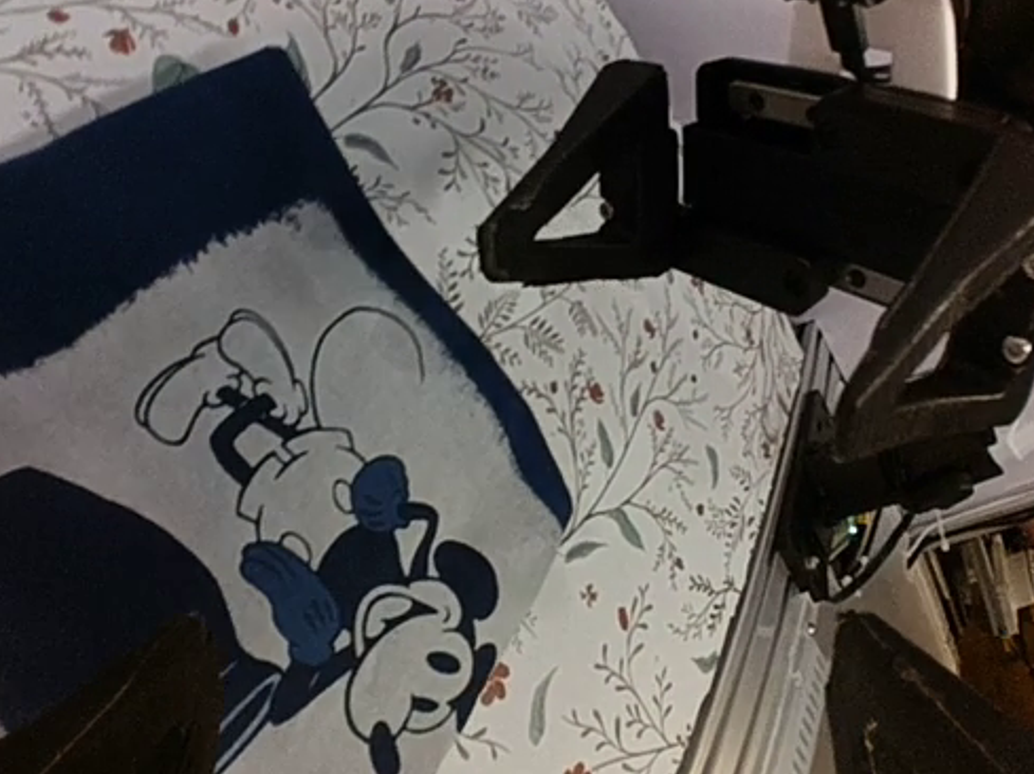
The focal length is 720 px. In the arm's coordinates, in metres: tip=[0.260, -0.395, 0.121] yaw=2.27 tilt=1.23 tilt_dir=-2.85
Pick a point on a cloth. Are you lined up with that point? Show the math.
Cloth: pixel (159, 381)
Going straight down, the gripper lands at: (255, 669)
Offset right in the image: about -0.033 m
Offset up in the image: about 0.062 m
Image right, in the arm's axes = (cos(yaw), sin(yaw)) = (cos(2.27), sin(2.27)) = (-0.644, 0.765)
Image up, in the arm's axes = (-sin(yaw), cos(yaw)) = (-0.765, -0.644)
Move = offset right * image right + offset up * image up = -0.033 * (-0.644, 0.765) + 0.062 * (-0.765, -0.644) = (-0.026, -0.065) m
Target = tip + move = (0.260, -0.395) + (-0.026, -0.065) = (0.234, -0.460) m
Distance to move = sqrt((-0.026)^2 + (-0.065)^2) = 0.070 m
Lined up (within 0.02 m)? 0.070 >= 0.02, so no
